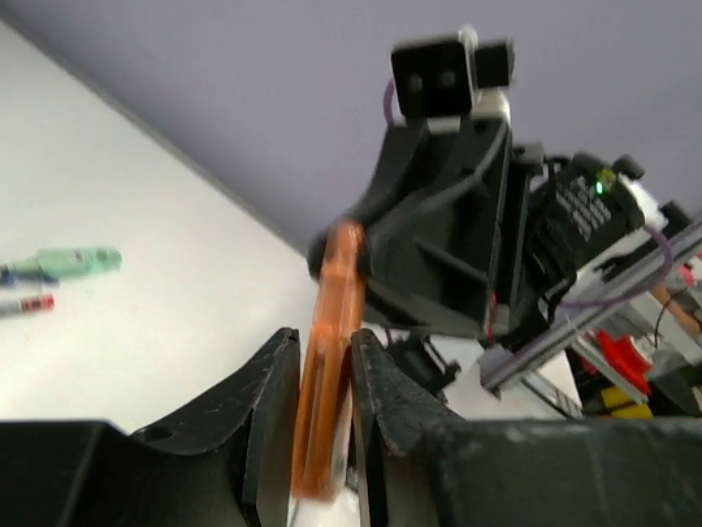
Query: Tell me how far into the scene point x=284, y=27 sits, measured from the camera. Tell me briefly.
Result: About 70 centimeters from the camera.
Query: From the camera's viewpoint, is point x=333, y=341 closer in than point x=628, y=354? Yes or no?
Result: Yes
Query: Which has the larger distance to the camera, point x=8, y=319 or point x=648, y=20? Tell me briefly.
Result: That's point x=648, y=20.
